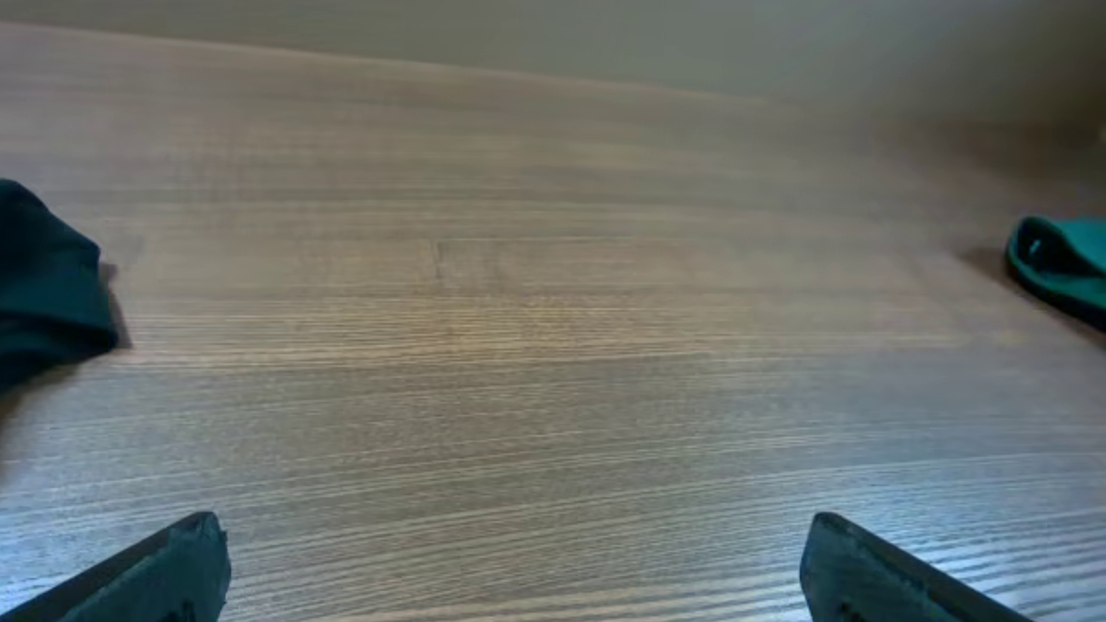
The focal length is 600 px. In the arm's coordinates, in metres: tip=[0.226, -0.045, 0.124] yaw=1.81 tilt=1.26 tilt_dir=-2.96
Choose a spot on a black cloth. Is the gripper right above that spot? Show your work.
Black cloth: pixel (6, 296)
Going straight down, the gripper lands: below the picture
Error right in the picture: about -0.199 m
Error up in the picture: about 0.141 m
Picture right, in the arm's axes = (cos(yaw), sin(yaw)) = (cos(1.81), sin(1.81)) = (-0.237, 0.972)
Picture up, in the arm's axes = (-sin(yaw), cos(yaw)) = (-0.972, -0.237)
Move = error right * picture right + error up * picture up = -0.199 * (-0.237, 0.972) + 0.141 * (-0.972, -0.237) = (-0.090, -0.227) m
Target = tip + move = (0.226, -0.045) + (-0.090, -0.227) = (0.136, -0.272) m
Length of the move = sqrt((-0.090)^2 + (-0.227)^2) = 0.244 m
Lined up (within 0.02 m)? 0.244 >= 0.02, so no
